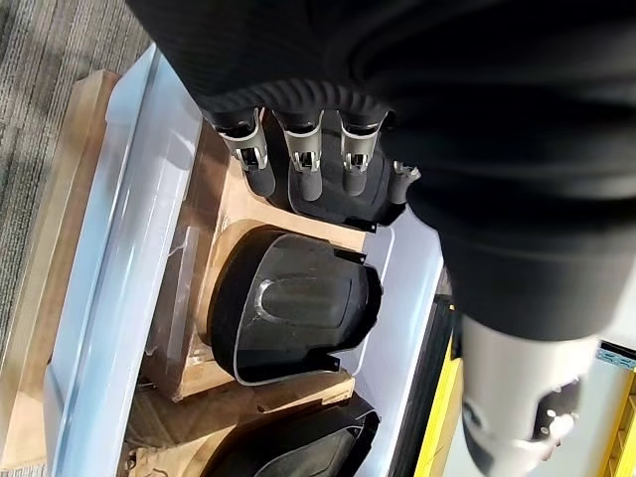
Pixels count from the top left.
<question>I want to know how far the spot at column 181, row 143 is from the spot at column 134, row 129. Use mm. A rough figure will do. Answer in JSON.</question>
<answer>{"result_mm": 23}</answer>
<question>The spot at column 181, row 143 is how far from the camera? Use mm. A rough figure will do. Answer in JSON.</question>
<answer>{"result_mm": 154}</answer>
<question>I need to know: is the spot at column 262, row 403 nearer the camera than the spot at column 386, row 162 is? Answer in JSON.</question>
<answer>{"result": true}</answer>
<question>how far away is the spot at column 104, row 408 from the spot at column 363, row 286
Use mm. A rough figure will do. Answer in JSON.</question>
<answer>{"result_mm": 315}</answer>
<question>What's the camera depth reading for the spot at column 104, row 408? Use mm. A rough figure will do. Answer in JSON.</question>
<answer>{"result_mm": 156}</answer>
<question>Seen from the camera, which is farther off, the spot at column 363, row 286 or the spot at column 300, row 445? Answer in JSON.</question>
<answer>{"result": "spot at column 363, row 286"}</answer>
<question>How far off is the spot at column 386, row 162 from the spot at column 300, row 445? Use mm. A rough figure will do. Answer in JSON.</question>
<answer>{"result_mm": 315}</answer>
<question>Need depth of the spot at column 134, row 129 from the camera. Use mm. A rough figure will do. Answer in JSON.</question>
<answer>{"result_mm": 153}</answer>
